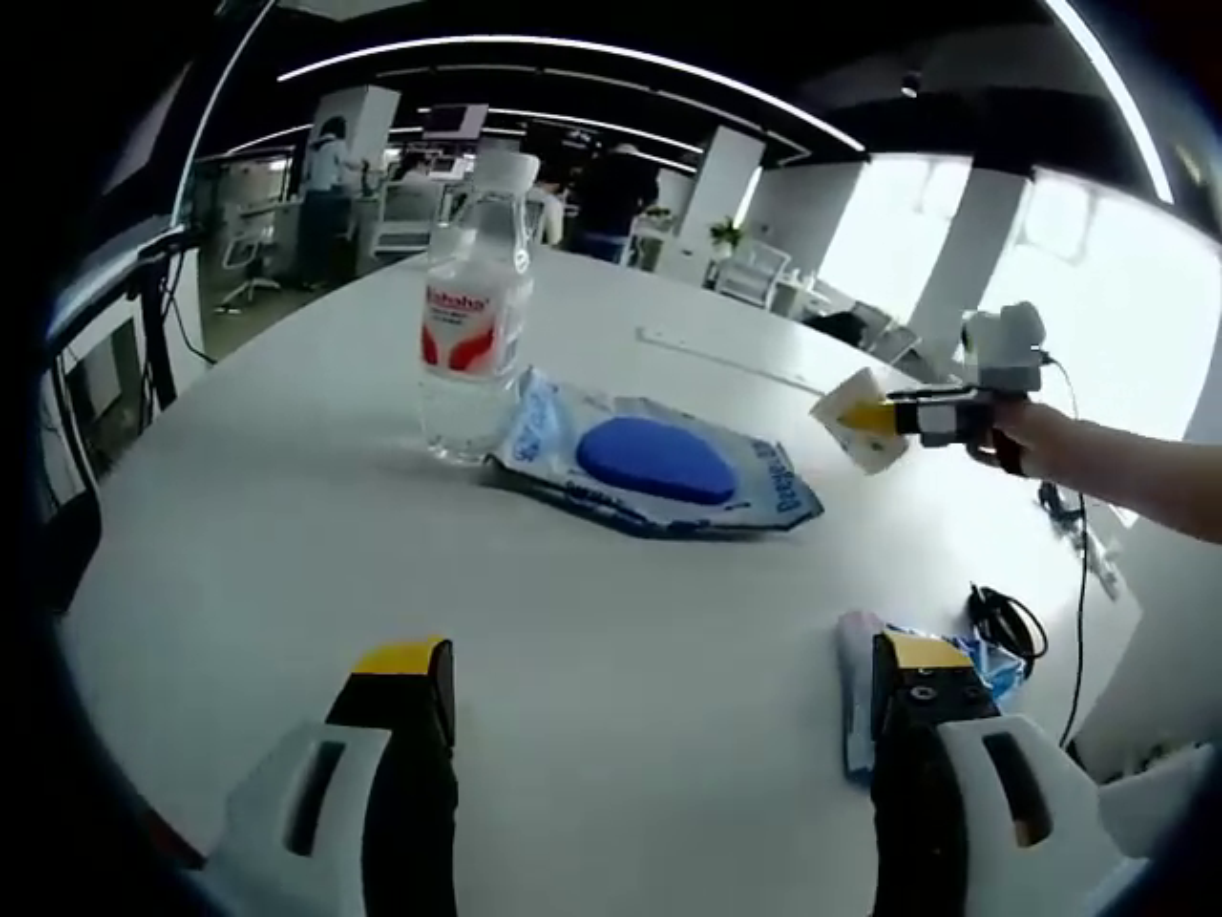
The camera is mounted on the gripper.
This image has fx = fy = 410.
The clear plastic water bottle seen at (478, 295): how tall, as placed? 16.9 centimeters.
